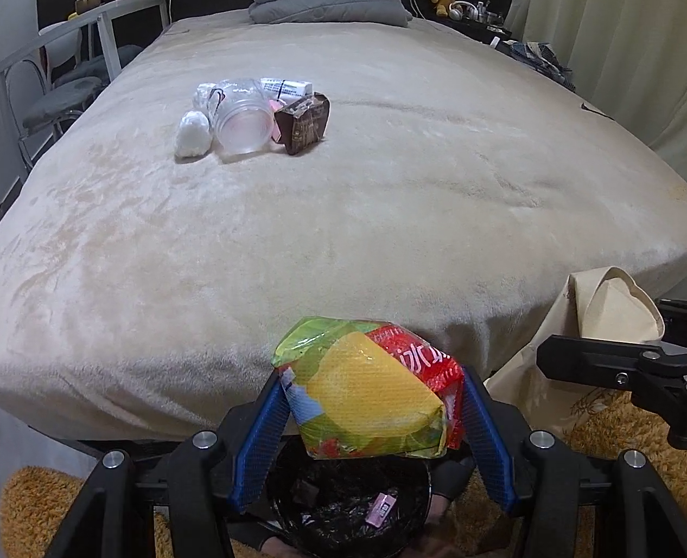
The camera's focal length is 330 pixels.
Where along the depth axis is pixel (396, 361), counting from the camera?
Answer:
10.5 centimeters
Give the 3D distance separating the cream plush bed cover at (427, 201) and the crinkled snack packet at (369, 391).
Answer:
25.0 centimeters
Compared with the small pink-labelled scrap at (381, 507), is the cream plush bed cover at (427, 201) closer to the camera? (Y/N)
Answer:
Y
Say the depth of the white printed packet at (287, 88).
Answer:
37.8 centimeters
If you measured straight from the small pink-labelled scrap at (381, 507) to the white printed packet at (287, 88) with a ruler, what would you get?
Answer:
66.5 centimeters
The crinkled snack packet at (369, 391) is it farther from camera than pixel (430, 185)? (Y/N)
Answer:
N
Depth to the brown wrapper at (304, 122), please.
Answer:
31.6 centimeters
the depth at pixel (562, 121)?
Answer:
54.8 centimeters
